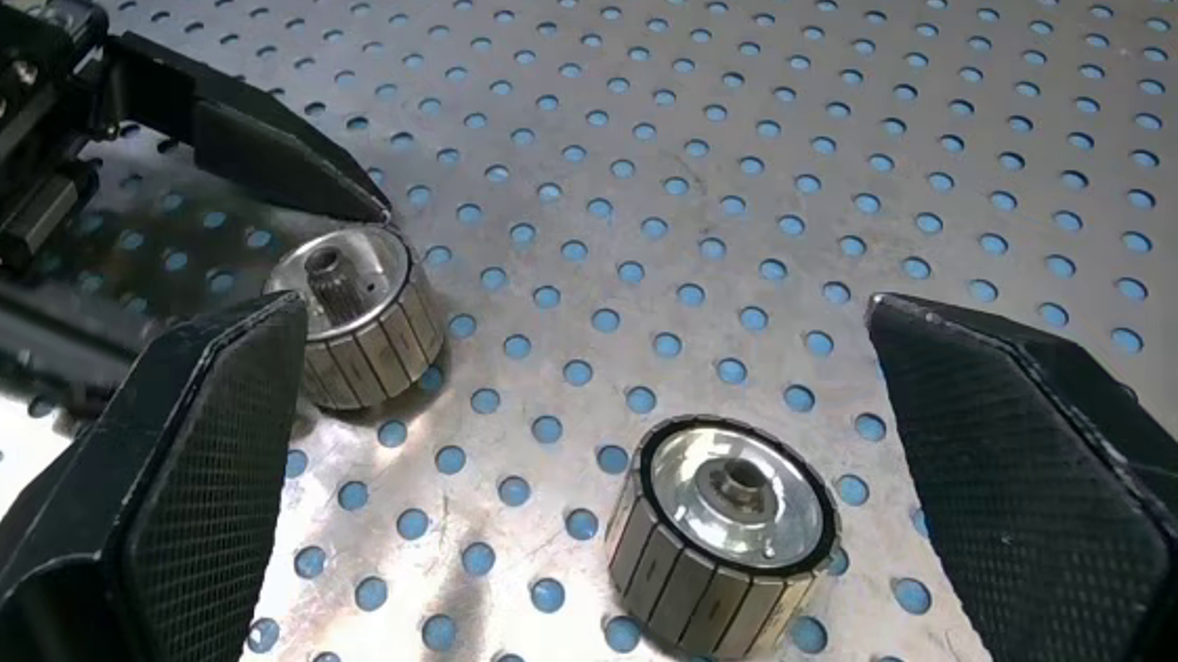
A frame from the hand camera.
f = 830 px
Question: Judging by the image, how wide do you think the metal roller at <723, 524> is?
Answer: approx. 3.3 cm

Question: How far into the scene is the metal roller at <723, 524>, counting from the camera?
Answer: approx. 13.4 cm

